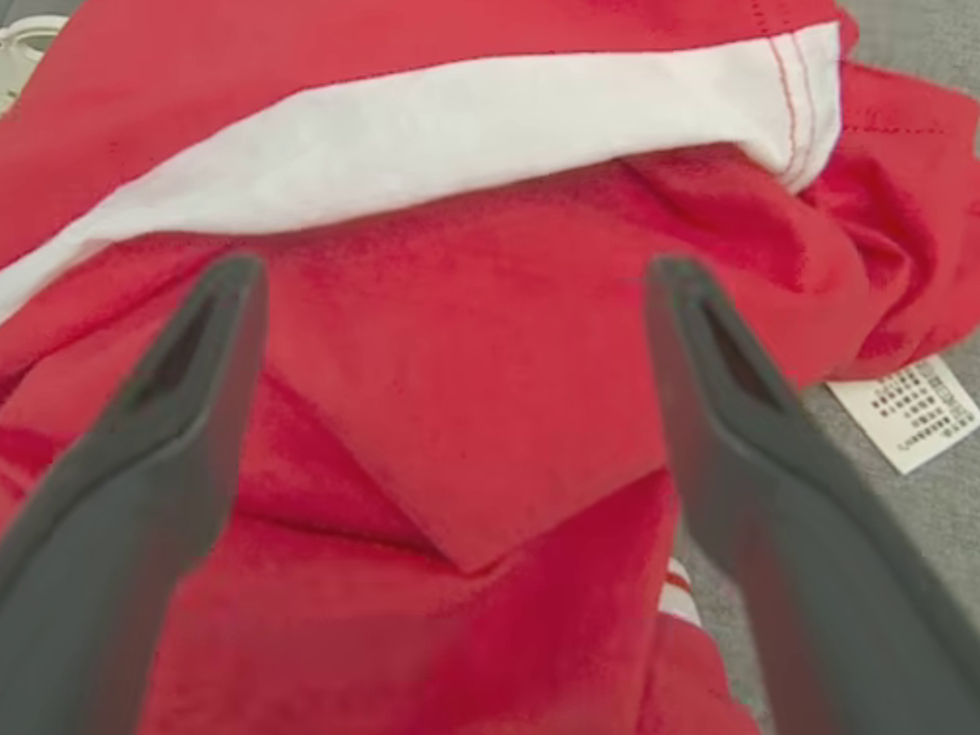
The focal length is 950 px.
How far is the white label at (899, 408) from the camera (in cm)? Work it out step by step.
True span ≈ 2.6 cm
Edges: (865, 434), (949, 371)
Apparent span = √((949 − 865)² + (434 − 371)²) = 105 px
Distance from the camera = focal length × true span / apparent span = 950 × 2.6 / 105 = 23.5 cm
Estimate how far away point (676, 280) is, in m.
0.098
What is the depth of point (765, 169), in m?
0.192
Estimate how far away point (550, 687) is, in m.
0.180
